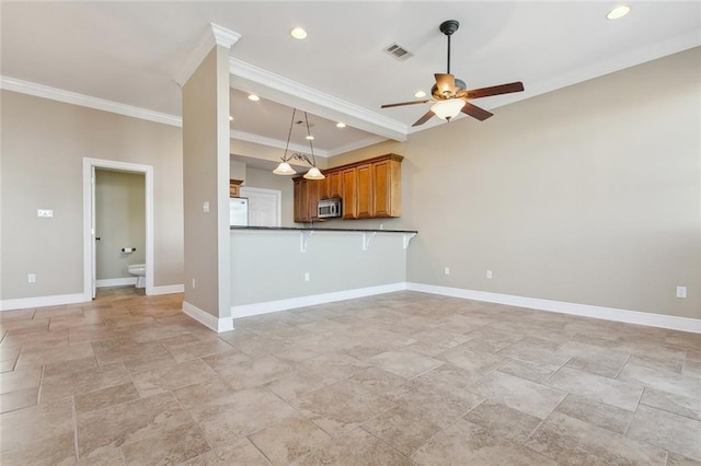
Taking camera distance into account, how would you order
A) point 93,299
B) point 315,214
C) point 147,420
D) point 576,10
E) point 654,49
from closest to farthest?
point 147,420 → point 576,10 → point 654,49 → point 93,299 → point 315,214

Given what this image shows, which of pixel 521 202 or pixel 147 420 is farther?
pixel 521 202

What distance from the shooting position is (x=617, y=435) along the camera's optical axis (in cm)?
152

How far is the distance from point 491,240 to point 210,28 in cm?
441

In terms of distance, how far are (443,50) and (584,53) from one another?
159 centimetres

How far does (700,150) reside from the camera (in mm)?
3121

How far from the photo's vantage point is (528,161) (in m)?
4.32

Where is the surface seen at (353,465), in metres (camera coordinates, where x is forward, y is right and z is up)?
(1.30, 0.01, -0.98)

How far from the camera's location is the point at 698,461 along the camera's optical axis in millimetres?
1356

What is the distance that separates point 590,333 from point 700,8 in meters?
3.13

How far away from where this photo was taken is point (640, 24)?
9.77ft

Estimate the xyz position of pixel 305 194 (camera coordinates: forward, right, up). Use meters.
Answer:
(7.81, -1.14, 0.98)

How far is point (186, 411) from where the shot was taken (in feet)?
5.56

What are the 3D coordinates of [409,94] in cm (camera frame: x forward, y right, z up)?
(450, 85, 201)

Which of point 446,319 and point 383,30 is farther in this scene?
point 446,319

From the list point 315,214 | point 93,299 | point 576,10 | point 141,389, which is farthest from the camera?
point 315,214

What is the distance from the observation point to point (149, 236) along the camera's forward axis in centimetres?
501

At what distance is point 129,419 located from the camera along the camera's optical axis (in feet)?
5.33

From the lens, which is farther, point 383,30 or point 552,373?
point 383,30

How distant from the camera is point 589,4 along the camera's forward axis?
2715 mm

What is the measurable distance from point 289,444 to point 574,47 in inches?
175

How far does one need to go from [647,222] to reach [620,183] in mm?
514

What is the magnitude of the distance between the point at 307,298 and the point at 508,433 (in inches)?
122
